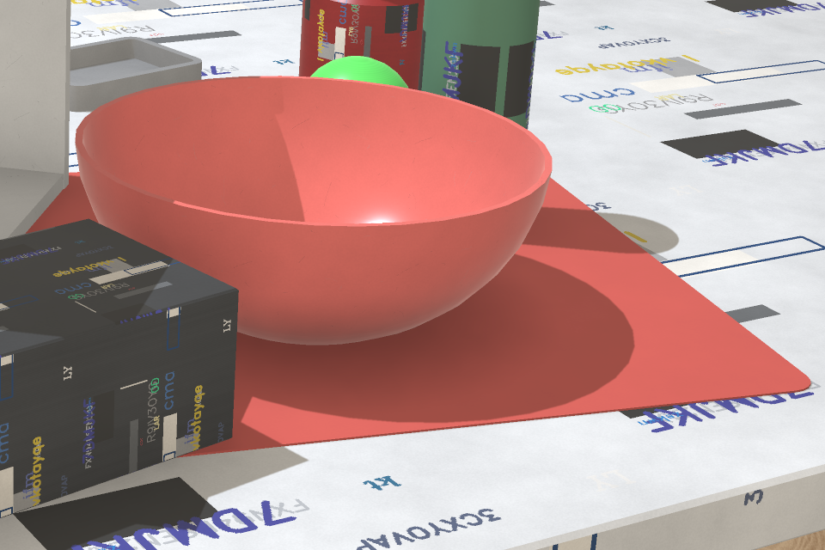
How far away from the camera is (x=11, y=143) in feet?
3.303

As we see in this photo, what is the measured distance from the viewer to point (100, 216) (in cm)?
83.7

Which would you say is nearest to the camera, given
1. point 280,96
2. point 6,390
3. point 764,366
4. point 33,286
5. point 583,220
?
point 6,390

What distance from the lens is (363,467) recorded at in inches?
29.92

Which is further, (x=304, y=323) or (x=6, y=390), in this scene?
(x=304, y=323)

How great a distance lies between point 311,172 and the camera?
0.961 m

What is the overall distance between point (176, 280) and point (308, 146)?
0.729 ft

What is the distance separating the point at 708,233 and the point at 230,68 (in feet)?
1.117

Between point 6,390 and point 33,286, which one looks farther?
point 33,286

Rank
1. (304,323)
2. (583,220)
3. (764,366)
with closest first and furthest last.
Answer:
(304,323) → (764,366) → (583,220)

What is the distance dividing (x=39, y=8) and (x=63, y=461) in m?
0.330

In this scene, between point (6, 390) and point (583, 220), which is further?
point (583, 220)

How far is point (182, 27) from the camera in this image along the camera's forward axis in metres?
1.308

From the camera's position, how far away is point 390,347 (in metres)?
0.861

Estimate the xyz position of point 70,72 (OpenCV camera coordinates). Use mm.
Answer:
(-193, -114, 1188)

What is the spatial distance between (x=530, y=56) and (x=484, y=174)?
7.3cm

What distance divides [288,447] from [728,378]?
0.195 meters

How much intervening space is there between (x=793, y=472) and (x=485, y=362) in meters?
0.139

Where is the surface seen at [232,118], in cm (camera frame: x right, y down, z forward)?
(-8.2, -7.1, 95.4)

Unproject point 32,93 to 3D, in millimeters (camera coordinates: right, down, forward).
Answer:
(-180, -86, 997)

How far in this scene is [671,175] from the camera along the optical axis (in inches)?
43.35

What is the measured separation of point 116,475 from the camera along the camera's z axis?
0.735 meters

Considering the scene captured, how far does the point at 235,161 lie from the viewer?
953 mm
